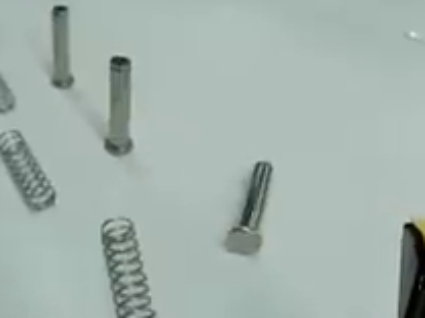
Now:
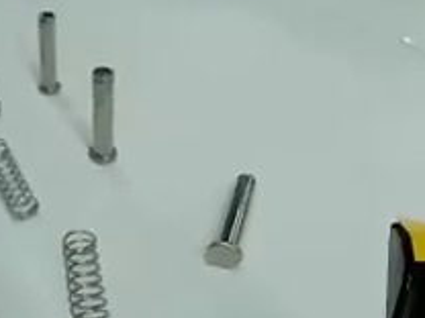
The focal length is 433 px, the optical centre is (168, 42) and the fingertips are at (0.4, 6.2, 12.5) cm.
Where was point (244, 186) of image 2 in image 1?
[261, 173]
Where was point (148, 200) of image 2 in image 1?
[166, 189]
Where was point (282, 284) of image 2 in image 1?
[299, 272]
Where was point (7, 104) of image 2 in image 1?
[20, 98]
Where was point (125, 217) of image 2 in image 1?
[144, 206]
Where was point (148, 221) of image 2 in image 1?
[166, 209]
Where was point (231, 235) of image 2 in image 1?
[251, 221]
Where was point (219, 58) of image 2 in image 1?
[229, 52]
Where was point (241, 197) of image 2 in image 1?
[260, 184]
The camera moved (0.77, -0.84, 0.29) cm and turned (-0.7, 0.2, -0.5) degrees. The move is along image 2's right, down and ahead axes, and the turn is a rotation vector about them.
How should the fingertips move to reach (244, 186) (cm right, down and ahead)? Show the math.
Same point in image 1: (261, 173)
Lens distortion: small
With the camera's turn undone = (261, 173) rotated by (0.7, -0.2, 0.5) degrees = (258, 168)
Shift in y = 168 - 186 = -18 px
Pixels from centre = 168 - 42 = 126 px
Depth = (focal length · move down - pixels from centre · move ahead) / shift = (433 · (-0.84) - 126 · 0.29) / (-18) = (-363.72 - 36.54) / (-18) = -400.26 / (-18) = 22.2 cm
Right of the camera ≈ 4.1 cm
Down from the camera ≈ 7.8 cm
Offset = (right, down, depth) - fingertips = (4.1, 7.8, 22.2) - (0.4, 6.2, 12.5) = (3.7, 1.6, 9.7) cm
Between the fingers? no
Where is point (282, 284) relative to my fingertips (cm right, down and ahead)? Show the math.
Same point in image 1: (299, 272)
Lens distortion: too large to triangulate
Depth by eye ≈ 17.5 cm
Right of the camera ≈ 5.4 cm
Down from the camera ≈ 11.4 cm
Offset = (right, down, depth) - fingertips = (5.4, 11.4, 17.5) - (0.4, 6.2, 12.5) = (5.0, 5.2, 5.0) cm
Between the fingers? no
